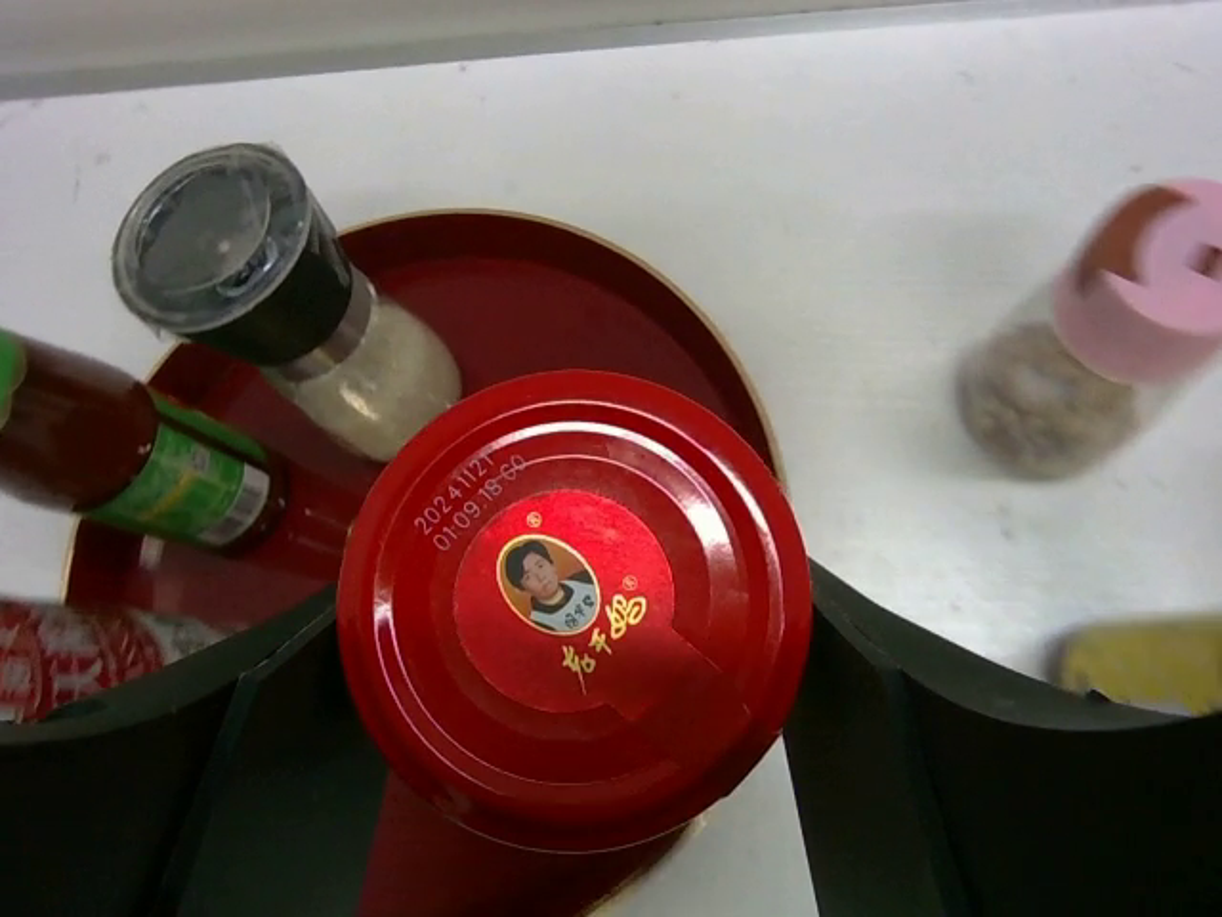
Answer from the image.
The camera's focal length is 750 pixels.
A gripper closing on the red-capped jar at (575, 581) needs an opening of about 6.3 cm.
The red-capped jar at (575, 581) sits 10.2 cm from the camera.
